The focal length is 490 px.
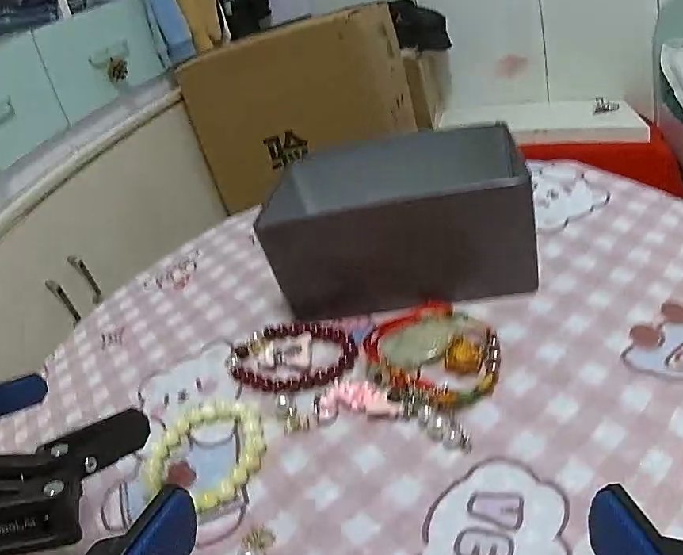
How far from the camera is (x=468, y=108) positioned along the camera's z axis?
60.20 inches

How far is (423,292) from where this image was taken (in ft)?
0.85

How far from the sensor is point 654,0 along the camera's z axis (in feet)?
3.67

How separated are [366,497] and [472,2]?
1.55 metres

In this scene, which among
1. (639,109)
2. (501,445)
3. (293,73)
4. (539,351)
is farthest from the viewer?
(639,109)

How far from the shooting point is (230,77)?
3.171ft

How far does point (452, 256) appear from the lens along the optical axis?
244mm

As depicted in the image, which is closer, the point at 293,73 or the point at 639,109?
the point at 293,73

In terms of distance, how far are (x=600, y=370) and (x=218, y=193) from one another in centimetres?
110.2

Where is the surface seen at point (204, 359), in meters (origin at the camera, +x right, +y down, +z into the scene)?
(-0.084, 0.047, 0.285)

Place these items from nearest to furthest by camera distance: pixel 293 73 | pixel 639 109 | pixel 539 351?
pixel 539 351 → pixel 293 73 → pixel 639 109

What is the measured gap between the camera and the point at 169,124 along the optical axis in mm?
1023

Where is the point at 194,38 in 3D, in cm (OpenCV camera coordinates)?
(-38.3, -61.9, 110.9)

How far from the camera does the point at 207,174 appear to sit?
3.762 ft

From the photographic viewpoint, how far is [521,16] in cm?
131.2

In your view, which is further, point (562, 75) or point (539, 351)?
point (562, 75)

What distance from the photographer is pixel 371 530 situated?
0.17 meters

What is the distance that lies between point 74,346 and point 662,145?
1421 millimetres

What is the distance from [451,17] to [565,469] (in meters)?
1.54

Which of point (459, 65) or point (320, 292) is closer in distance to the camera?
point (320, 292)

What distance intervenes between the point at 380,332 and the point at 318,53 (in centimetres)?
80.9

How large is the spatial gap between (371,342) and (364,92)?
0.81m

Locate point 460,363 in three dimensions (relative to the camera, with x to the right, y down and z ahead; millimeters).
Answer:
(54, 39, 215)
